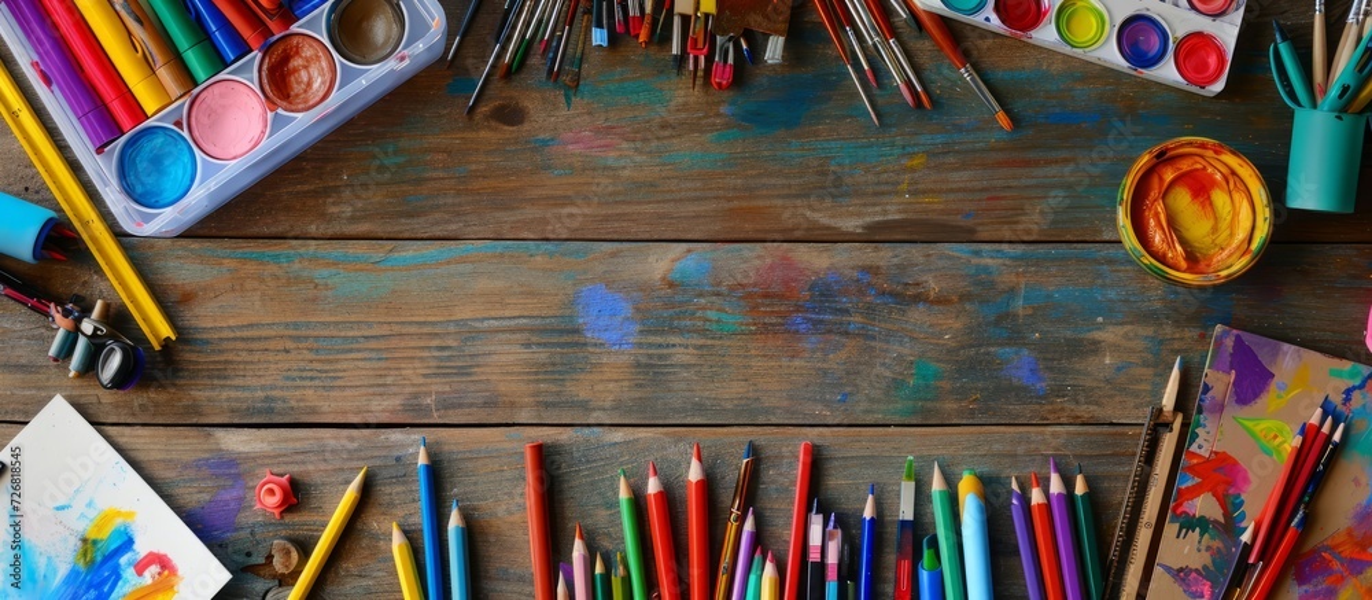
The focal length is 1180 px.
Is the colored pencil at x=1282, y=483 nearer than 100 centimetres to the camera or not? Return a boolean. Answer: true
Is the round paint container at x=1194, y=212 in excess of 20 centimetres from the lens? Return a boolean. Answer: true
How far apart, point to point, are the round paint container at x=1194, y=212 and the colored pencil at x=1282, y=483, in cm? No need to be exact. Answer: Estimated: 13 centimetres.
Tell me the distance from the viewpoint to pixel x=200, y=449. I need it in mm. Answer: Roughly 579 millimetres from the viewpoint.
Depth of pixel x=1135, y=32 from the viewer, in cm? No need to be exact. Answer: Around 57 centimetres.
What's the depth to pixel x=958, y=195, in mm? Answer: Roughly 576 millimetres.
